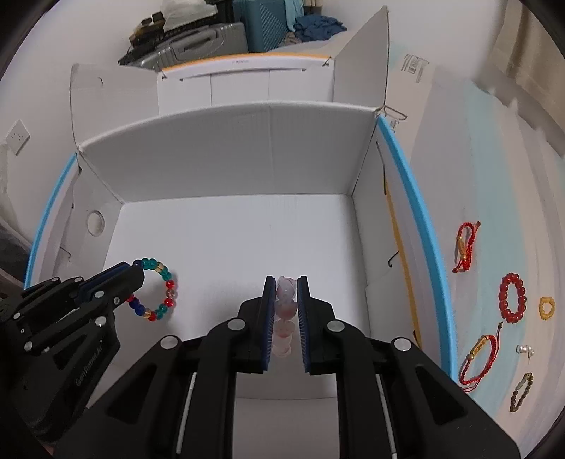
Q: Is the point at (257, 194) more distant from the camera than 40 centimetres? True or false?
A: false
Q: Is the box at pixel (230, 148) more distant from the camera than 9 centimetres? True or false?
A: true
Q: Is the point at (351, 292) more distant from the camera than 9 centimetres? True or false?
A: true
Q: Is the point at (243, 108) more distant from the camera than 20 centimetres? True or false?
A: false
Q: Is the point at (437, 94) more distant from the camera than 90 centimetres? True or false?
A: false
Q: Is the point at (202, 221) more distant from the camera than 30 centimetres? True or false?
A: false
